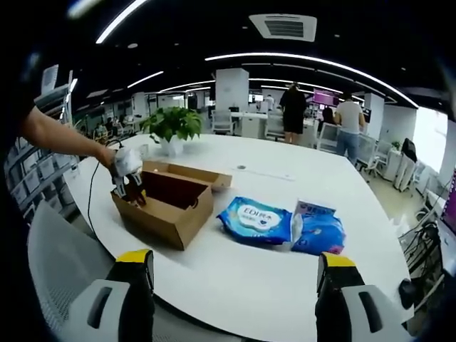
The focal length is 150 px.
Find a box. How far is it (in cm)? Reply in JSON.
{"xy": [178, 208], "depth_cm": 43.5}
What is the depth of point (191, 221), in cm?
32.1
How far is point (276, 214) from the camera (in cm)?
37.7
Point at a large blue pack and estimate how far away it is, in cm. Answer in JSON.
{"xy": [254, 222], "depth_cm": 35.3}
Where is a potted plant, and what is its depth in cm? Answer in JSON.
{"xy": [176, 124], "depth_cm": 74.2}
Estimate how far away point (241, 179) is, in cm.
60.5
